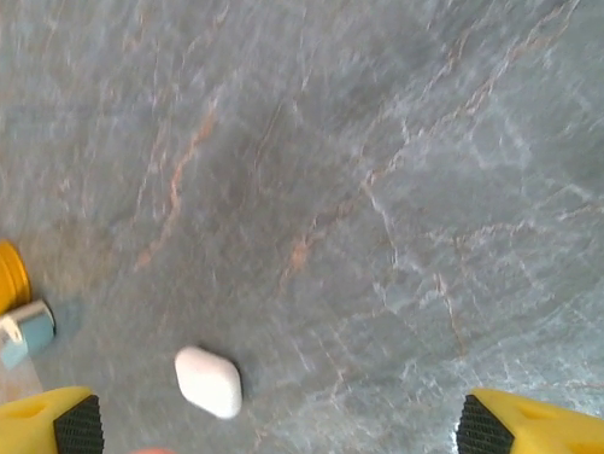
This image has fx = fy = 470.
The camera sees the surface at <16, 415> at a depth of 7.4 centimeters.
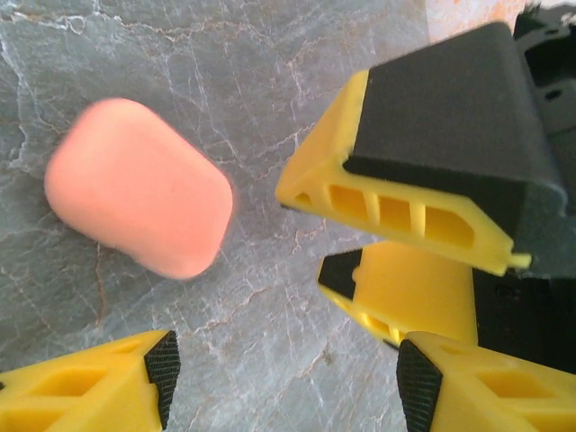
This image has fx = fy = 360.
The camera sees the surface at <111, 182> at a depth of 10.1 centimeters.
